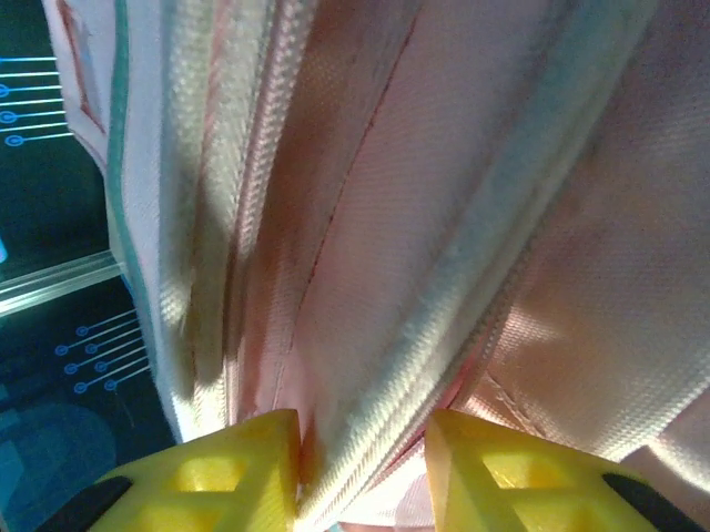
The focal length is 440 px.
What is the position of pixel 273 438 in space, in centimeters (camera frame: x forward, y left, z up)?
(7.6, 1.5, -2.9)

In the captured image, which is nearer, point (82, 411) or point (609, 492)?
point (609, 492)

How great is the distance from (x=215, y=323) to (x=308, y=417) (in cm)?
2.7

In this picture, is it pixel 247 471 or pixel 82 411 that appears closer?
pixel 247 471

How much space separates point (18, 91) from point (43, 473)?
536 millimetres

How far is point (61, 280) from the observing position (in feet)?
2.439

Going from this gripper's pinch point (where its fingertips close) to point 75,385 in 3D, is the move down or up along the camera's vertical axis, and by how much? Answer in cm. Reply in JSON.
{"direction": "down", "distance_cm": 15.4}

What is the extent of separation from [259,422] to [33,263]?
811 mm

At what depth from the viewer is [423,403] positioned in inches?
2.92

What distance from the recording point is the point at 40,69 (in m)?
0.460

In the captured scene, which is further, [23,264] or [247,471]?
[23,264]

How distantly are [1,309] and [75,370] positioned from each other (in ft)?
0.489

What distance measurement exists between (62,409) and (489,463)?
2.654 ft

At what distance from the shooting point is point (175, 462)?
0.224 ft

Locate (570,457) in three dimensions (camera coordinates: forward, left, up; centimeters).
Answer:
(6.8, -3.4, -2.9)

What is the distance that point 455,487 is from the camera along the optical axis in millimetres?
65

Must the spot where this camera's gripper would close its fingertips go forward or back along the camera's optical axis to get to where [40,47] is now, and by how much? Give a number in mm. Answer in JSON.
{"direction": "forward", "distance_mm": 349}

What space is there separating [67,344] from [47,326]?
0.045 m

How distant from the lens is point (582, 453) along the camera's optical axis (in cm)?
6.8

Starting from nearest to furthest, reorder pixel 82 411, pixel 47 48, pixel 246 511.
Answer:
pixel 246 511
pixel 47 48
pixel 82 411

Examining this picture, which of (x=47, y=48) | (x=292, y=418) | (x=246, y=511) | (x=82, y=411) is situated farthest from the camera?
(x=82, y=411)

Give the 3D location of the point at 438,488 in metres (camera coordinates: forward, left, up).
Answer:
(0.076, -0.015, -0.039)

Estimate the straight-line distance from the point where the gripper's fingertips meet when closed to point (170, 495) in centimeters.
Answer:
4.3

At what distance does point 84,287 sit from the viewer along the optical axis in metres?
0.775

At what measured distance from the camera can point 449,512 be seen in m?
0.068

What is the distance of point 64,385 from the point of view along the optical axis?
27.58 inches

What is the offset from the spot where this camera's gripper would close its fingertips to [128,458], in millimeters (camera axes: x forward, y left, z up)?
(598, 368, -268)
